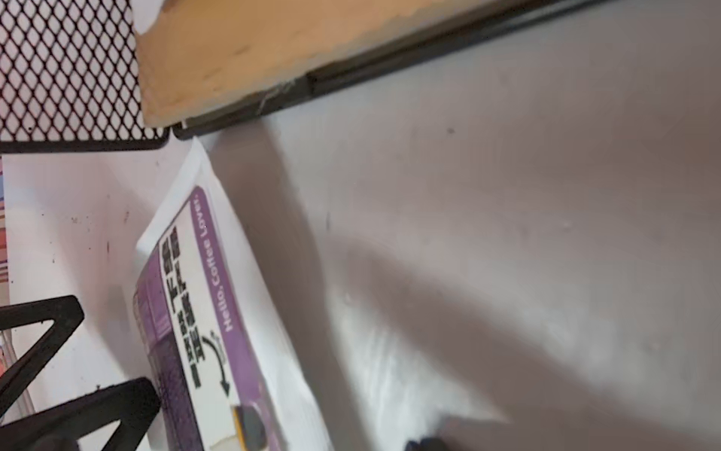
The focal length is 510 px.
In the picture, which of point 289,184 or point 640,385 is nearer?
point 640,385

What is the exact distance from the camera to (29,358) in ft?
0.81

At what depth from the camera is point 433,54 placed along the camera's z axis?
0.303 feet

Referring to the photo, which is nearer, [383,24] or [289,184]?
[383,24]

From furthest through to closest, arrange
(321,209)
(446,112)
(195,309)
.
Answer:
(195,309) > (321,209) > (446,112)

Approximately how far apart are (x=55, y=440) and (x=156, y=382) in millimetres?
112

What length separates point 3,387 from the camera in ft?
0.78

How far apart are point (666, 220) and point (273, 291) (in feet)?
0.30

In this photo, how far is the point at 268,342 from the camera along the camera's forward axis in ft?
0.42

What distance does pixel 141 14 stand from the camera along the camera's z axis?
0.453ft

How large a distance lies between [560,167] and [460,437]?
0.164 ft

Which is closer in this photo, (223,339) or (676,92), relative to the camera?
(676,92)

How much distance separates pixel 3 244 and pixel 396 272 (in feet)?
1.95

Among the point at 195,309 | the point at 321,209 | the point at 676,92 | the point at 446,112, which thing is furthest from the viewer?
the point at 195,309

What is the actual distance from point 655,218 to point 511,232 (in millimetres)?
20

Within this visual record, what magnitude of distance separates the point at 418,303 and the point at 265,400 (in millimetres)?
51

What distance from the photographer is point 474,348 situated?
0.10 metres

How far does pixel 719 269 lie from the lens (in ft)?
0.24

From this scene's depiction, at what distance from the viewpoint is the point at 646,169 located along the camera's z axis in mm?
76

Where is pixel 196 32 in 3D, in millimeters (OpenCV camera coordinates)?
(-43, -47, 123)

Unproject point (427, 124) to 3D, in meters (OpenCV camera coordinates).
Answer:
(0.012, -0.018, 0.098)

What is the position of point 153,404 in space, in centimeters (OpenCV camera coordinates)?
(-8.2, 6.6, 19.2)

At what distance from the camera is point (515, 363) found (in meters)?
0.09
